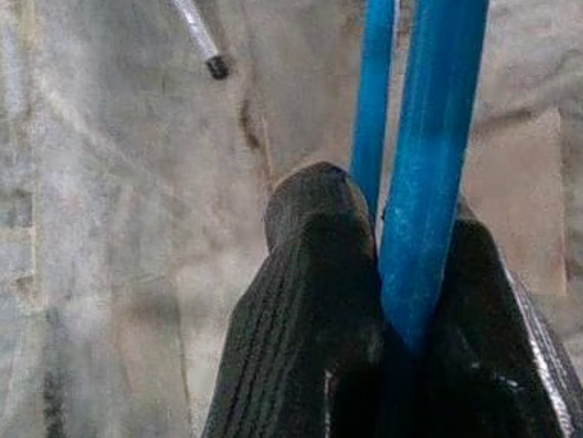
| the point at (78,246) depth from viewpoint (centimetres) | 76.7 |
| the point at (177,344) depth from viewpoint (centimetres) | 75.0 |
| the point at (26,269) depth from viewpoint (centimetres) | 74.9 |
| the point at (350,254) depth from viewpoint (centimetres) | 6.7 |
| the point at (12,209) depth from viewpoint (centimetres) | 76.9 |
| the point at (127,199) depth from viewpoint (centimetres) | 79.6 |
